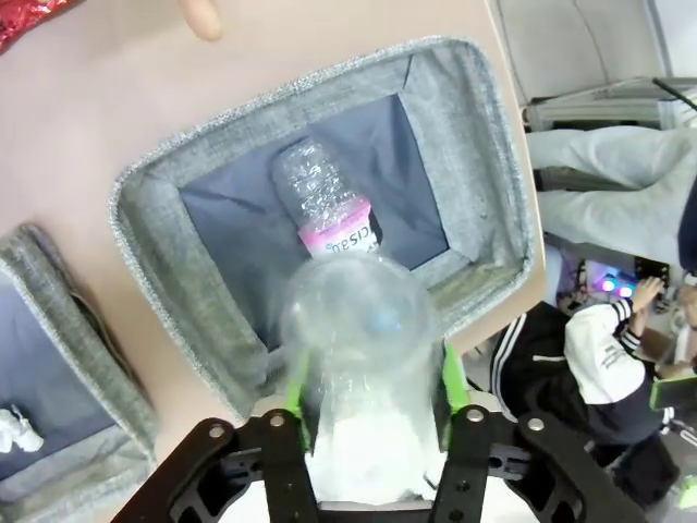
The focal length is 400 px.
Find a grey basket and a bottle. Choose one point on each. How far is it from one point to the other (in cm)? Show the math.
Grey basket: pixel (410, 113), depth ~ 33.1 cm
Bottle: pixel (330, 213), depth ~ 28.6 cm
Difference in the image plane ~ 11.8 cm
Depth difference = 33.1 - 28.6 = 4.5 cm
Distance = sqrt(difference in the image plane**2 + depth difference**2) = sqrt(11.8**2 + 4.5**2) = 12.6 cm
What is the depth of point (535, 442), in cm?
9.0
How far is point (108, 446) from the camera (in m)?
0.292
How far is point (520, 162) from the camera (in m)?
0.301
